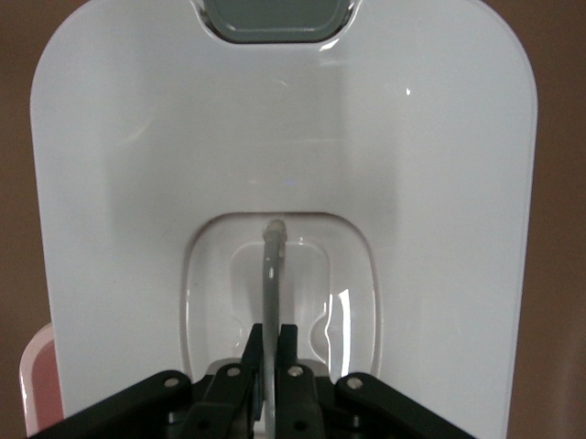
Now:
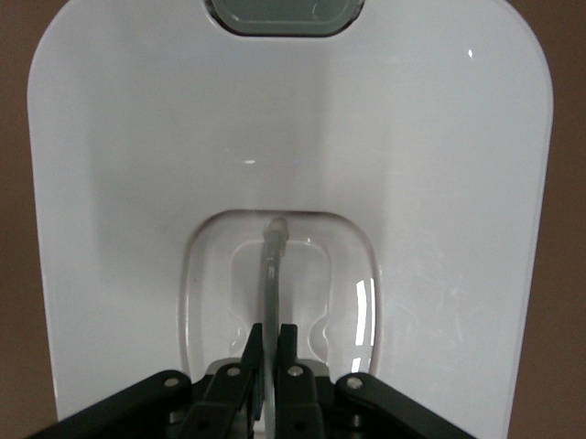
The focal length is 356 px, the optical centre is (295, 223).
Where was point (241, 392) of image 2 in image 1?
on the gripper
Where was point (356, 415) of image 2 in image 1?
on the gripper
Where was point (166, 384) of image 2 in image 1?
on the gripper
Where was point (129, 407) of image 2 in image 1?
on the gripper
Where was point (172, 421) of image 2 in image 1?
on the gripper
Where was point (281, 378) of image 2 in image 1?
on the gripper
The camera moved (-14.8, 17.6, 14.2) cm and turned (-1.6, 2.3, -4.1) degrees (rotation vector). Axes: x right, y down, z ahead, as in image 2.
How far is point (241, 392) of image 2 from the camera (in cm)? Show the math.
In image 1: it moves with the camera, so can't triangulate
Depth ≈ 10.6 cm
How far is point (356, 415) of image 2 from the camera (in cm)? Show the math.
In image 1: it moves with the camera, so can't triangulate
Depth ≈ 10.4 cm
